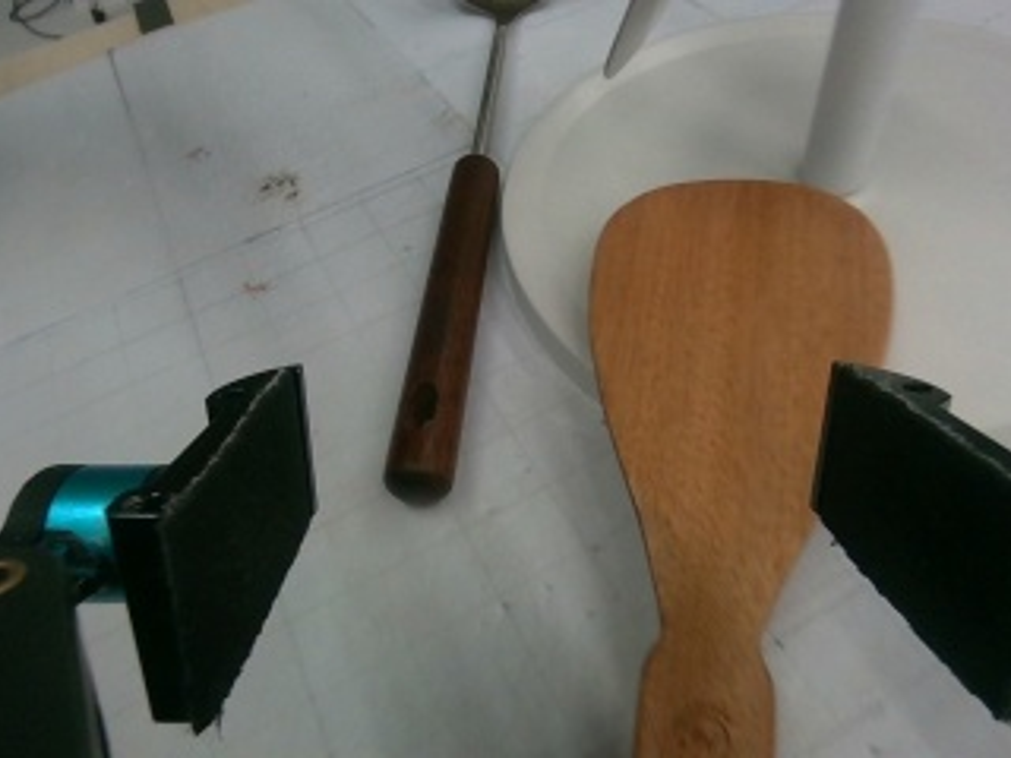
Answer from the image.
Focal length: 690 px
Input: Can you estimate how wide the wooden handle at <431, 418> actually is, in centimeters? Return JSON.
Output: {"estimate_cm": 1.6}
Input: What's the camera depth reading for the wooden spatula, in centimeters? Return JSON.
Output: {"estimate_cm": 17.9}
